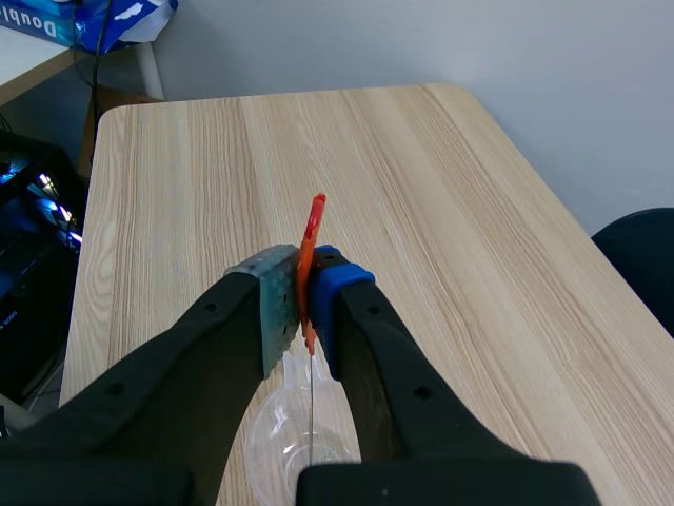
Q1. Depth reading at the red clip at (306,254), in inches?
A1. approximately 4.9 in

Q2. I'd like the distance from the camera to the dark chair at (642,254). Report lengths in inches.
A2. approximately 19.1 in

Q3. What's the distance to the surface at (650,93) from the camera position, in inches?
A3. approximately 24.8 in

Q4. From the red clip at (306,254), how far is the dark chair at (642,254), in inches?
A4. approximately 20.2 in

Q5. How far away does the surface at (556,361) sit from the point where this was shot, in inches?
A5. approximately 16.1 in

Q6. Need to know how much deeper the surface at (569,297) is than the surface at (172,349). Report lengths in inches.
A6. approximately 15.1 in

